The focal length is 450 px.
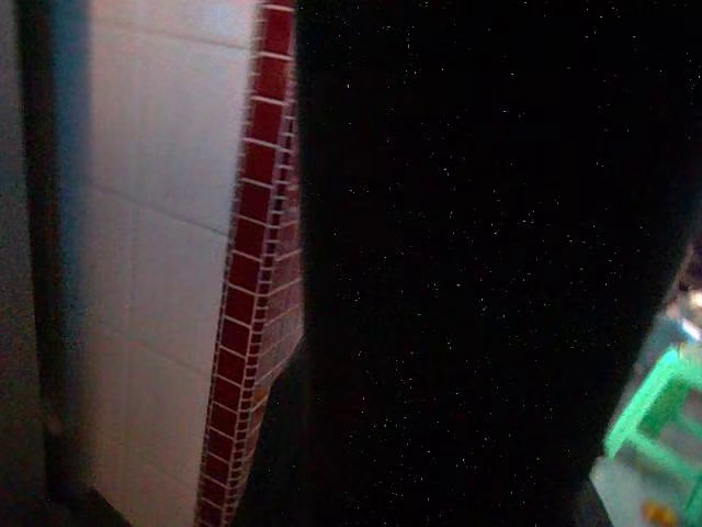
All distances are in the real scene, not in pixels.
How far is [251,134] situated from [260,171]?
0.140 ft

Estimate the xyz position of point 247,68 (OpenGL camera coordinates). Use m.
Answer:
(-0.117, 0.216, -0.498)

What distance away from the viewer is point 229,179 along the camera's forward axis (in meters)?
0.56

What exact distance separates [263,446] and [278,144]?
18.15 inches

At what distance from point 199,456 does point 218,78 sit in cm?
56.8

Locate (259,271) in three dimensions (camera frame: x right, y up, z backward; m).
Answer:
(-0.114, -0.013, -0.552)

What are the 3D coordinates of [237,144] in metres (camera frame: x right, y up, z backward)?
(-0.138, 0.141, -0.536)

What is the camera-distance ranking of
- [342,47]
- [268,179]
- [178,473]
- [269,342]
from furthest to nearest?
[178,473] > [269,342] > [268,179] > [342,47]

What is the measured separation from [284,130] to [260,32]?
0.329 ft

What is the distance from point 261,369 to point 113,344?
30.8cm

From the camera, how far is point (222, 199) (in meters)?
0.57

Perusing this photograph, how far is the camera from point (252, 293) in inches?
22.12

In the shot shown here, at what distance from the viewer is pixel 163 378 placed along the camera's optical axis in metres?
0.71

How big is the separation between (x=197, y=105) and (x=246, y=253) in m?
0.19

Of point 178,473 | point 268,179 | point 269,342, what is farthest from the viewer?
point 178,473

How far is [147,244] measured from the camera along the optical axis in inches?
25.62

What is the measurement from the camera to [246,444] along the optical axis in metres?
0.65

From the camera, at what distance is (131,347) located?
2.382ft

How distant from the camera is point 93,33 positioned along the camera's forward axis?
0.58 meters

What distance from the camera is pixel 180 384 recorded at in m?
0.69

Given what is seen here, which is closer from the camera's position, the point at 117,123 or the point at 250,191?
the point at 250,191

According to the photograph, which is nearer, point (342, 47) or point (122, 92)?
point (342, 47)

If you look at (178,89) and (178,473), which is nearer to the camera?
(178,89)
